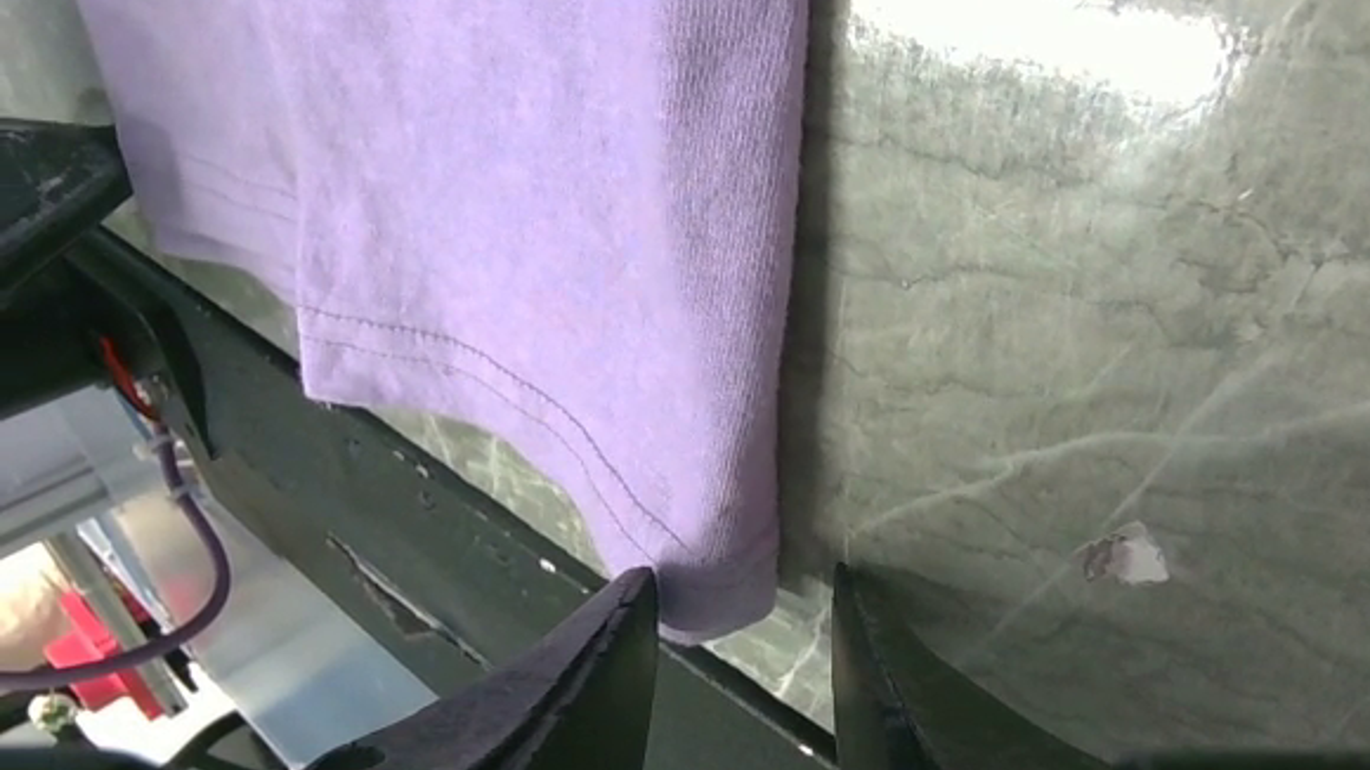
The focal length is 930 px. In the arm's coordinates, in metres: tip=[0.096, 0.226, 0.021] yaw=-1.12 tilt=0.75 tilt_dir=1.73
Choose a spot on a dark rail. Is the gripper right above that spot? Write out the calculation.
Dark rail: at (471, 539)
Spot straight below the gripper: (746, 585)
Error right in the image ≈ -0.107 m
Error up in the image ≈ -0.060 m, after correcting for the viewing angle (in raw pixels, the point is above the landing spot)
Image right, in the arm's axes = (cos(yaw), sin(yaw)) = (cos(-1.12), sin(-1.12)) = (0.436, -0.900)
Image up, in the arm's axes = (-sin(yaw), cos(yaw)) = (0.900, 0.436)
Move = error right × image right + error up × image up = -0.107 × (0.436, -0.900) + (-0.060) × (0.900, 0.436) = (-0.101, 0.070) m
Goal = tip + move = (0.096, 0.226) + (-0.101, 0.070) = (-0.005, 0.296) m
Length of the move = √((-0.101)² + 0.070²) = 0.123 m
Lined up (within 0.02 m)? 0.123 ≥ 0.02, so no
